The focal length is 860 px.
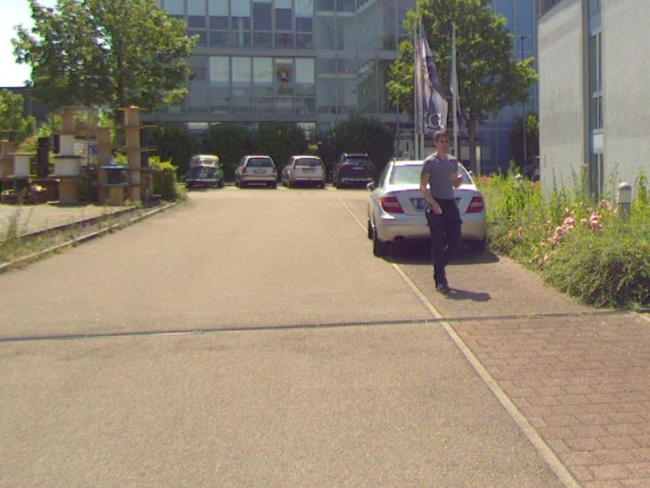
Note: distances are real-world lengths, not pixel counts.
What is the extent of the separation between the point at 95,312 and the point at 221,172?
33.3 metres

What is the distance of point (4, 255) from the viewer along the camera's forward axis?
13189 mm

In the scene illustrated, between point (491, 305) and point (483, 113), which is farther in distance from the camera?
point (483, 113)

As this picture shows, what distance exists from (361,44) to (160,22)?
14.2 m

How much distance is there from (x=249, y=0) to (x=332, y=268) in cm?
3999

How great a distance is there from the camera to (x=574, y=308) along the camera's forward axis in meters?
8.15

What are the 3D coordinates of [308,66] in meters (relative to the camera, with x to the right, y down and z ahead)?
(-0.88, -9.86, 49.79)

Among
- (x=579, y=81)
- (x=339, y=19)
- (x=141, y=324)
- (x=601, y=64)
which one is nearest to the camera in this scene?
(x=141, y=324)

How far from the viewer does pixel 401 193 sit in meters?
12.5

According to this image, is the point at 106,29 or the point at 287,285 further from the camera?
the point at 106,29

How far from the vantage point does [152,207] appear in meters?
25.5

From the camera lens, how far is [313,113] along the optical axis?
49714mm

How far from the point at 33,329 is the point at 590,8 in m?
19.3

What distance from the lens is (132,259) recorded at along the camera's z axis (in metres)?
13.5

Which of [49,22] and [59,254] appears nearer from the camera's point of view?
[59,254]

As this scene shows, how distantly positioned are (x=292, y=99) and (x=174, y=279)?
130ft

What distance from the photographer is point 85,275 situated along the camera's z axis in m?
11.7

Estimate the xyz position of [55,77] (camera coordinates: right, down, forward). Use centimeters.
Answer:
(-1171, -715, 3968)

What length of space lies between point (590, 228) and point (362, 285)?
269cm

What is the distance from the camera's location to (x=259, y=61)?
4941cm

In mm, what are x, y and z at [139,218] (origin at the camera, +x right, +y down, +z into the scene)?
(-4479, -661, 22169)

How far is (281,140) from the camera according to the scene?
150ft

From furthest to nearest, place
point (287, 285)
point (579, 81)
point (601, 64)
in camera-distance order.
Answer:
point (579, 81), point (601, 64), point (287, 285)
